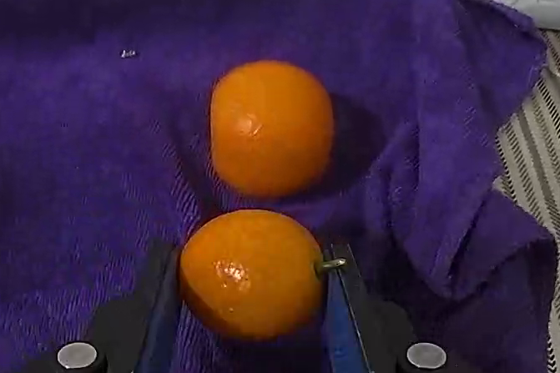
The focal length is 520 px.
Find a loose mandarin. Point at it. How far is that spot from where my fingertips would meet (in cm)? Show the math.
Where the fingertips would meet: pixel (255, 269), depth ≈ 12.9 cm
Loose mandarin: pixel (272, 127), depth ≈ 13.9 cm
Forward = object depth - fingertip depth = 13.9 - 12.9 = 1.0 cm
Right of the fingertips ≈ 0.5 cm
Down from the fingertips ≈ -3.6 cm
Distance = √(forward² + right² + down²) = √(1.0² + 0.5² + (-3.6)²) = 3.8 cm
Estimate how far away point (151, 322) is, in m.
0.09
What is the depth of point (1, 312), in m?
0.14
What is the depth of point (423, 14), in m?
0.17
